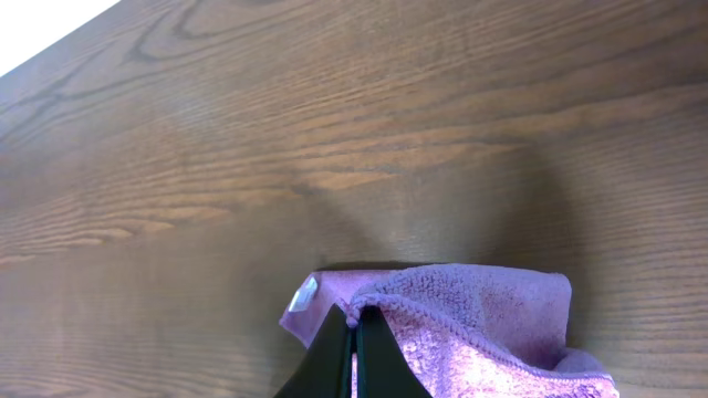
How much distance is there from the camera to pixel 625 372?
8.84 inches

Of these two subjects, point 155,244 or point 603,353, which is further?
point 155,244

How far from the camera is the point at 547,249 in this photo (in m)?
0.25

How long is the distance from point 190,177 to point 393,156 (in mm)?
243

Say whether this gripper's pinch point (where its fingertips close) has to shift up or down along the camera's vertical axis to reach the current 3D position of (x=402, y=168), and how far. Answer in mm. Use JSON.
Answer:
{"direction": "up", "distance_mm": 59}

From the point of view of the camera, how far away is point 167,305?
402 millimetres

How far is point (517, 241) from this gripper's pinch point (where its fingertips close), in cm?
20.5

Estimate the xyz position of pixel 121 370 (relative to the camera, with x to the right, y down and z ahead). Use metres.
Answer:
(-0.272, 0.206, 0.421)

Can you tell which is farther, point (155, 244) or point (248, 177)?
point (155, 244)

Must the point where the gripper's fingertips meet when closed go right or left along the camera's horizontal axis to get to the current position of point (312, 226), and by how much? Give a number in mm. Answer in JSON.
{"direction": "left", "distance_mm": 35}

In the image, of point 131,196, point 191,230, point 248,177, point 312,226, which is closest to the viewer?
point 312,226

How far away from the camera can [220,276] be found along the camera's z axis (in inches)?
14.73

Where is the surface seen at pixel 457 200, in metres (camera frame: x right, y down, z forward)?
(0.084, 0.003, 0.282)

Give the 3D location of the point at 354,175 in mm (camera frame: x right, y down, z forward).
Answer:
(3, -20, 323)

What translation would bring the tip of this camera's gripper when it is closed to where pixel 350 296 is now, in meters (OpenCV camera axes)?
(0.000, 0.048, 0.205)

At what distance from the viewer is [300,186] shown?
1.136 feet

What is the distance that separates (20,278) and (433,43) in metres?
0.67

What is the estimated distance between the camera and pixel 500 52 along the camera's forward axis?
0.28 meters

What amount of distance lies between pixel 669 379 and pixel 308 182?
29.4 cm

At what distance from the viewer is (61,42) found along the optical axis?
22.65 inches

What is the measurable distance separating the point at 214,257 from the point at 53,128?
1.307 ft

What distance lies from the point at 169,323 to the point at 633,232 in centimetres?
43.6

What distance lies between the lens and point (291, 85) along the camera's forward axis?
0.37 metres

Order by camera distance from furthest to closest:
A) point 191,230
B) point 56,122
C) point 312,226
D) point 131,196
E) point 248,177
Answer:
point 56,122 > point 131,196 > point 191,230 > point 248,177 > point 312,226

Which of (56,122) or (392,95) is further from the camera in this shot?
(56,122)

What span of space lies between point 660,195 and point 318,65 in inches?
11.57

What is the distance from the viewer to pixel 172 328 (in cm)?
39.5
